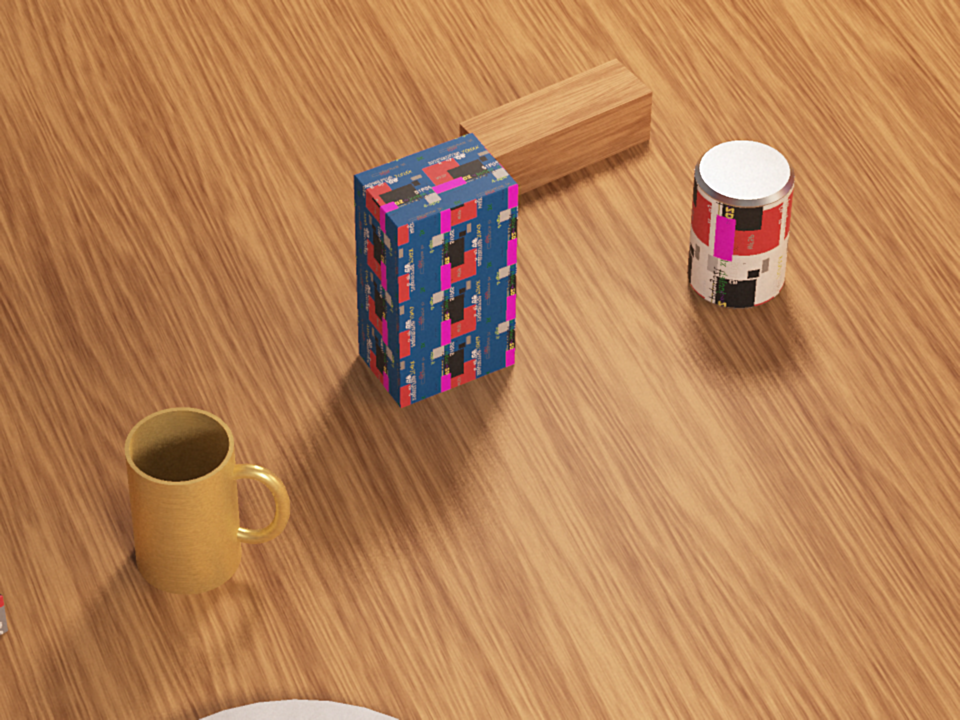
The box at x=436, y=268 has a depth from the camera of 7.2 feet.
From the look of it, the block at x=566, y=125 is 7.9 feet from the camera.
The distance between the lens and the can at x=740, y=224 is 7.5 feet.
Going straight from the mug at x=191, y=500 to the block at x=566, y=125 covers 1.7 feet.
The mug at x=191, y=500 lies at roughly 6.8 feet from the camera.
The distance between the lens and the spot at x=719, y=171 is 7.5 feet.
